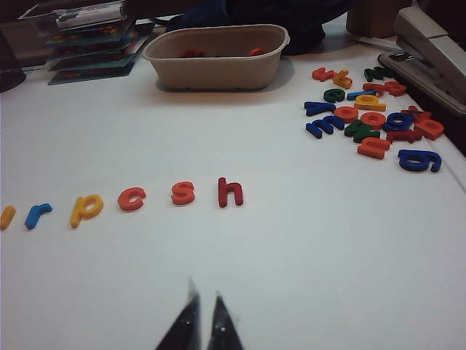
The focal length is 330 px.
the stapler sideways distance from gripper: 21 centimetres to the right.
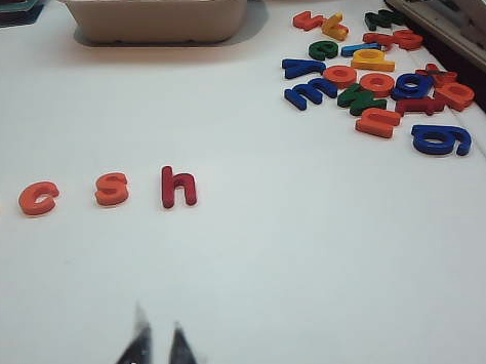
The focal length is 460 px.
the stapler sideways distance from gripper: 20 centimetres to the right.
